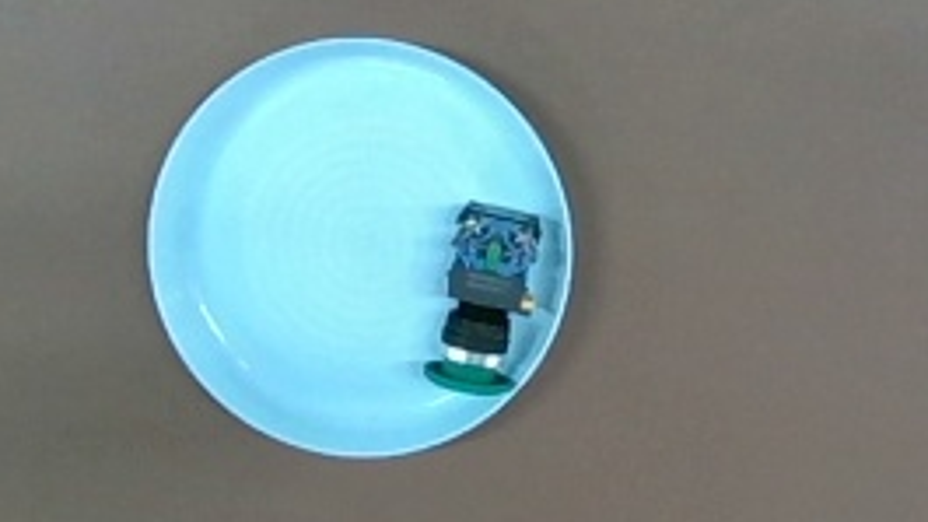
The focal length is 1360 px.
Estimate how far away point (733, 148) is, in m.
0.594
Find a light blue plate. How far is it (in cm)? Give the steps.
Location: (316, 183)
Endpoints: (360, 40), (360, 453)
Size in the image = 453 - 40 = 413 px
Physical size ≈ 18.1 cm
Distance from the camera = focal length · physical size / size in the image = 1360 · 18.1 / 413 = 59.6 cm
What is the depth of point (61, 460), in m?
0.611
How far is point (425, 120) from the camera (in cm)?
59.2
